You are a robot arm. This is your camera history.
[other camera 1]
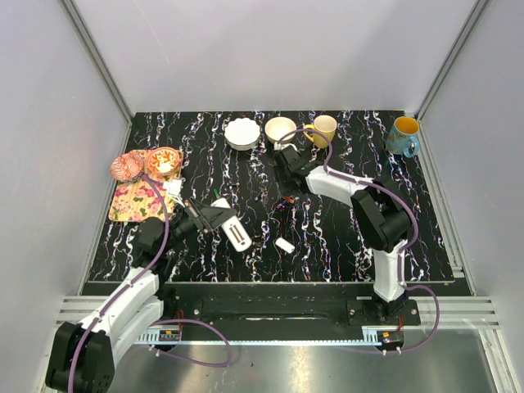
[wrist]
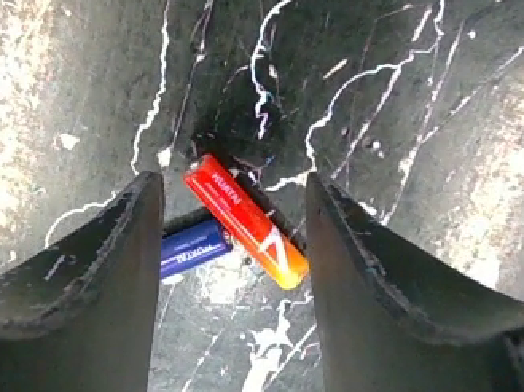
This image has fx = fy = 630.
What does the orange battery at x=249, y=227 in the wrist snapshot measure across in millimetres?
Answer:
Looks like 10 mm.
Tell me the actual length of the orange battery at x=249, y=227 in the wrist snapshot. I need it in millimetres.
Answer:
around 44 mm
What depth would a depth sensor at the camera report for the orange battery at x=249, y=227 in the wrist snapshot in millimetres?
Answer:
It's roughly 165 mm from the lens.
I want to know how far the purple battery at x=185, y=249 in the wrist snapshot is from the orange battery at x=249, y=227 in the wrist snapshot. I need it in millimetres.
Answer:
Roughly 19 mm in a straight line.
